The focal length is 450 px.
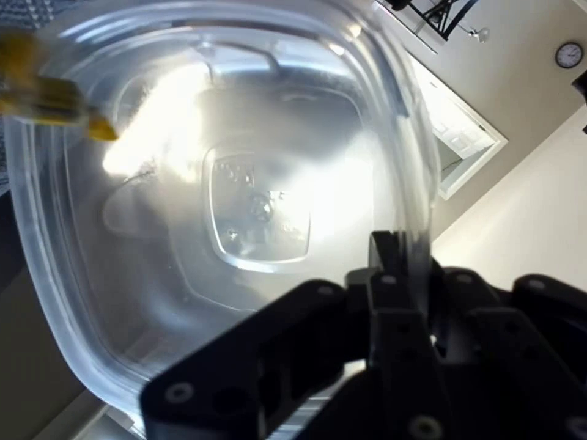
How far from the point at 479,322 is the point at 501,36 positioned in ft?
10.569

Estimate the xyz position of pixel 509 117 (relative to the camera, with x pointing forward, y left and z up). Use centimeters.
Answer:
(297.6, -146.5, 70.1)

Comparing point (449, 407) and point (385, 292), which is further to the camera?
point (385, 292)

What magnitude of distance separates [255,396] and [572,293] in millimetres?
88

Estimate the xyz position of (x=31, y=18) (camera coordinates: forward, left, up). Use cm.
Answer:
(24.7, 13.9, 10.7)

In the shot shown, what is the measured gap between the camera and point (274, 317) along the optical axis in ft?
0.360

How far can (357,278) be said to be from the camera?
140 mm

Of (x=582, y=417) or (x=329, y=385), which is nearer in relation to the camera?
(x=582, y=417)

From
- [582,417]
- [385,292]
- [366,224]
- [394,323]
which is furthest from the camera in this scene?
[366,224]

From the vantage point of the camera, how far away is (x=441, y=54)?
2940mm

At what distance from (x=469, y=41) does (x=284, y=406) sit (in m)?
3.219

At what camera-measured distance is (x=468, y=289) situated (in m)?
0.121

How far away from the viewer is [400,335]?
0.095 m

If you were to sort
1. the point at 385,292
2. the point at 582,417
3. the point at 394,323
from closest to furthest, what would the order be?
1. the point at 582,417
2. the point at 394,323
3. the point at 385,292

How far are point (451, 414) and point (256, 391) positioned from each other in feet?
0.121

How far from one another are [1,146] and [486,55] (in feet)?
10.226

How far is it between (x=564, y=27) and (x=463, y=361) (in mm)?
3289

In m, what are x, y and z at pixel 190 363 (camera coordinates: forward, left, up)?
(0.095, 0.021, -0.030)

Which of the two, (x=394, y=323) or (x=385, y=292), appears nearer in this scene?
(x=394, y=323)

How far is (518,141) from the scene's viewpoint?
3.018m

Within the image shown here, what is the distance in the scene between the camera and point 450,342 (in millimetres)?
114

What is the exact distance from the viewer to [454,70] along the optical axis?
2963mm

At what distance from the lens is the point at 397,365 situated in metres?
0.086
